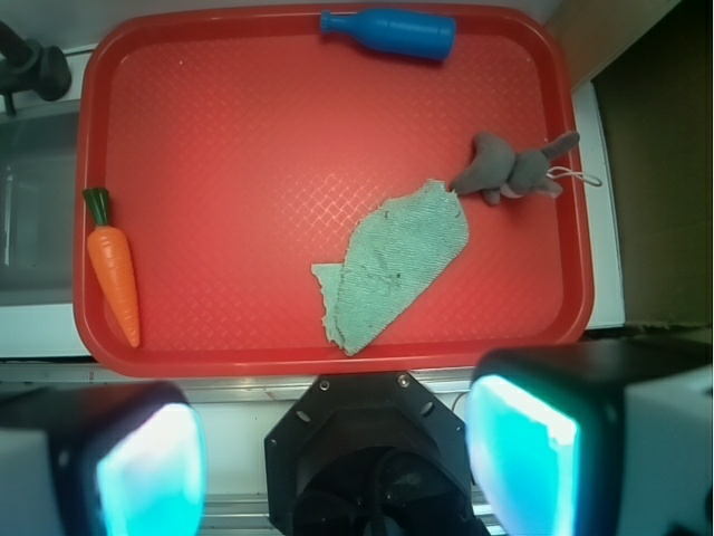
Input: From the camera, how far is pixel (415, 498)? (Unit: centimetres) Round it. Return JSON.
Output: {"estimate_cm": 20}
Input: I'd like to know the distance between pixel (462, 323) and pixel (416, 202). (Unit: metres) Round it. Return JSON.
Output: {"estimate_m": 0.10}
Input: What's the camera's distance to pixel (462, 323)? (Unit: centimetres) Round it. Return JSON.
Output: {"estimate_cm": 30}
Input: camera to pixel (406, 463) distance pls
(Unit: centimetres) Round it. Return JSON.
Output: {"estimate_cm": 20}
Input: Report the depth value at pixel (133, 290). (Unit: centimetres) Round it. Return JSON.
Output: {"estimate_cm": 28}
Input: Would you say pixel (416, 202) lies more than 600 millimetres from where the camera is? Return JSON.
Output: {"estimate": false}
